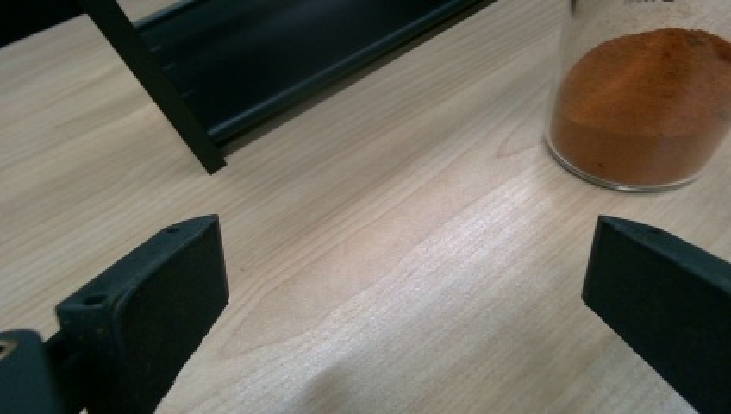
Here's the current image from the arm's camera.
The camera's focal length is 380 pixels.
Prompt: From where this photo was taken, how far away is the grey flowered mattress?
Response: This photo doesn't show any grey flowered mattress.

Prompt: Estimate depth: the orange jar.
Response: Roughly 4.5 inches from the viewpoint.

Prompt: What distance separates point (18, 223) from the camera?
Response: Around 7.6 inches.

